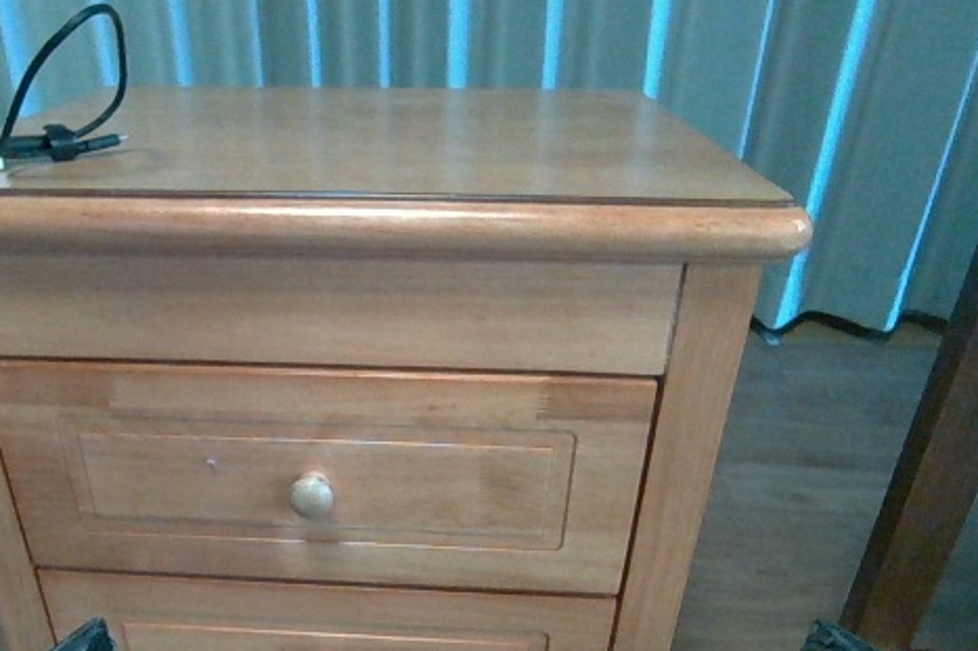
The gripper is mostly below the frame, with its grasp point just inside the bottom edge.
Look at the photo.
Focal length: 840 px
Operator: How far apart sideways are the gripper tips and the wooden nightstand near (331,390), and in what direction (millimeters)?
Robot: Roughly 31 mm left for the wooden nightstand near (331,390).
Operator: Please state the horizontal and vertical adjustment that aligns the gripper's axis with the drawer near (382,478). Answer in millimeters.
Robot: The sideways and vertical offset from the gripper's axis to the drawer near (382,478) is 3 mm left and 185 mm down.
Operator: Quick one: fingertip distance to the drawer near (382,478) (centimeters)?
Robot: Around 38.1 cm, I'd say.
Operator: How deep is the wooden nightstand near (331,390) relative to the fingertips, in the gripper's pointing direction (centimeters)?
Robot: Approximately 33.3 cm.
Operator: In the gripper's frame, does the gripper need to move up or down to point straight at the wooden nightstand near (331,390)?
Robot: To aim directly at the wooden nightstand near (331,390), the end effector must shift, in its own frame, down.
